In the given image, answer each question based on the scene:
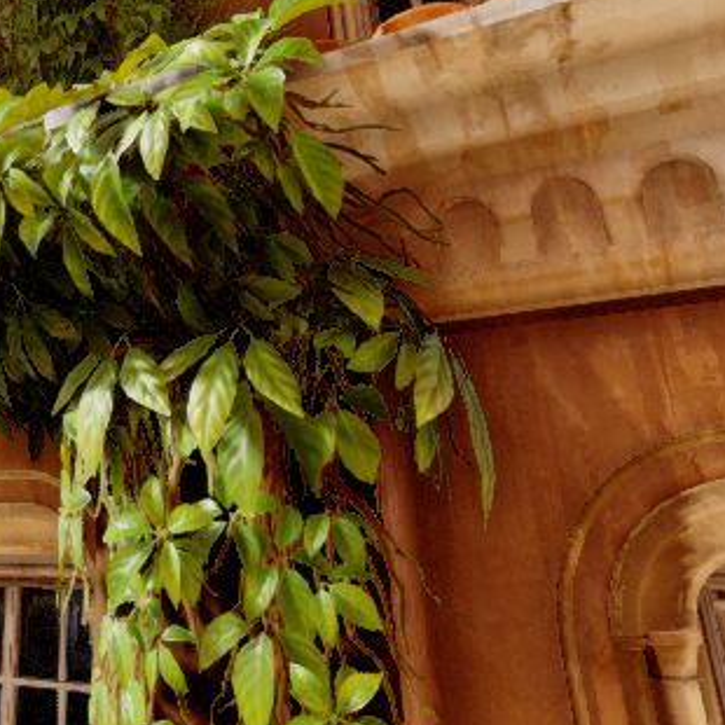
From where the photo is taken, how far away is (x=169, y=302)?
196cm

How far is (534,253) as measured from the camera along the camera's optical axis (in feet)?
6.45

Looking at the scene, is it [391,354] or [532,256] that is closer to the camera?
[391,354]

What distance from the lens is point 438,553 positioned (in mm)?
2135

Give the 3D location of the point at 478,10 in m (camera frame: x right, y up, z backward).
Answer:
(0.25, 0.76, -1.58)

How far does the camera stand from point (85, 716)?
2.91 meters

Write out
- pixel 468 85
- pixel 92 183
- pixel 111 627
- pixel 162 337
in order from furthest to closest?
pixel 162 337
pixel 111 627
pixel 468 85
pixel 92 183

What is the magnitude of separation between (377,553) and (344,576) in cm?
10

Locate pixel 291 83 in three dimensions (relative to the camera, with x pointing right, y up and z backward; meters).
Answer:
(-0.17, 0.67, -1.70)

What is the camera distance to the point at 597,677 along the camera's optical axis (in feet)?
6.61

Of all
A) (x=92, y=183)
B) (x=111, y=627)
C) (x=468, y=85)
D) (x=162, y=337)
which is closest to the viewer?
(x=92, y=183)

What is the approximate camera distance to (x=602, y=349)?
2.06 metres

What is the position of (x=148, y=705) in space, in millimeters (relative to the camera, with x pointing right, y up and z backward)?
(-505, -764, -1812)

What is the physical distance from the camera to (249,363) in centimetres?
184

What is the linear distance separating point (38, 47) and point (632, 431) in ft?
17.3

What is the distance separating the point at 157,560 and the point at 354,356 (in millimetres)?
680

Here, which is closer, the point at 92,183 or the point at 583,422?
the point at 92,183

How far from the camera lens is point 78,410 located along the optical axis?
198cm

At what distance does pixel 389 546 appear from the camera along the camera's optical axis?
72.7 inches

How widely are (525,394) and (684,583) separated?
554mm

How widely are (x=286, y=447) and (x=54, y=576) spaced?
149cm

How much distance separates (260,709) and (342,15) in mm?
4740

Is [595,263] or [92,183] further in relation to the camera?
[595,263]
